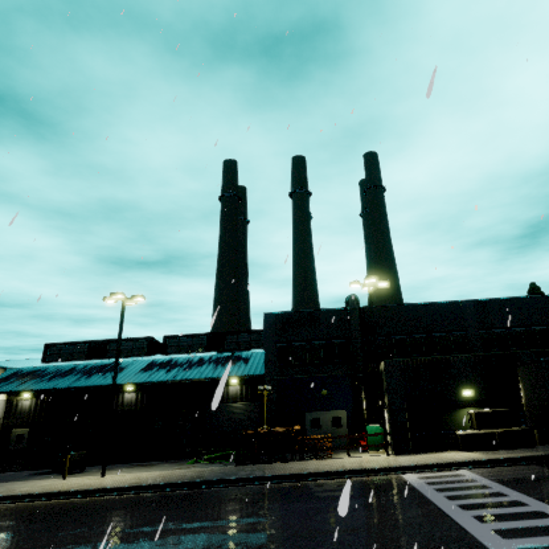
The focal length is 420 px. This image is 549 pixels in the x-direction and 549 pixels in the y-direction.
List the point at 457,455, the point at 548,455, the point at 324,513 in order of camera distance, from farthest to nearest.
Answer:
the point at 457,455, the point at 548,455, the point at 324,513

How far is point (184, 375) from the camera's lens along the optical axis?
3667 centimetres

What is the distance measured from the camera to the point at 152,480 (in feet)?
71.9

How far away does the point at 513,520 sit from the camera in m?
10.6

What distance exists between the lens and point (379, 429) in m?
27.3

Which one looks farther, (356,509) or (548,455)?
(548,455)

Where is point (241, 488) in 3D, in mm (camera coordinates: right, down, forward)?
(-1202, 8914, 19094)

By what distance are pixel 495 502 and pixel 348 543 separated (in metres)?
5.39

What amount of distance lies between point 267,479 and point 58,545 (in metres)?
9.32

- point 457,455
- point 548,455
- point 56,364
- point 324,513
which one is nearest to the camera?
point 324,513

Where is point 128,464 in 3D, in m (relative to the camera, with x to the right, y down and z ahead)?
(-9.94, 13.32, 32.99)

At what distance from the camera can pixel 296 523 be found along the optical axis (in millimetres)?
12467

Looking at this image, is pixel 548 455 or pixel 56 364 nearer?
pixel 548 455

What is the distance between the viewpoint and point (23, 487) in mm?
23661

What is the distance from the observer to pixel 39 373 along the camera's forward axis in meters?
41.1

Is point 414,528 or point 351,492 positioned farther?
point 351,492

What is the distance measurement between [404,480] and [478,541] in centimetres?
852

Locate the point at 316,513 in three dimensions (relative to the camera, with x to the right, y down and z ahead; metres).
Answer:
(1.37, 7.06, 13.31)

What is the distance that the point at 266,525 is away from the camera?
1252cm

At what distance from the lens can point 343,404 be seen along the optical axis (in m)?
32.4

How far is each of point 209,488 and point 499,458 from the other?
12926 mm

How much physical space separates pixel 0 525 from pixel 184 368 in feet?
73.8

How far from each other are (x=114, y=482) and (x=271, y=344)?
47.2ft
